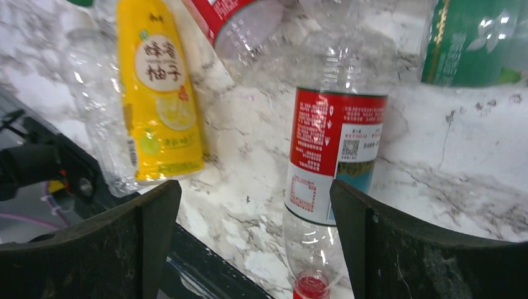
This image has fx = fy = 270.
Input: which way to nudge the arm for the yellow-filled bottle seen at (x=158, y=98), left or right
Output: left
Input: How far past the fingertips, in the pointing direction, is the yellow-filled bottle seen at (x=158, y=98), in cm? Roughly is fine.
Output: 11
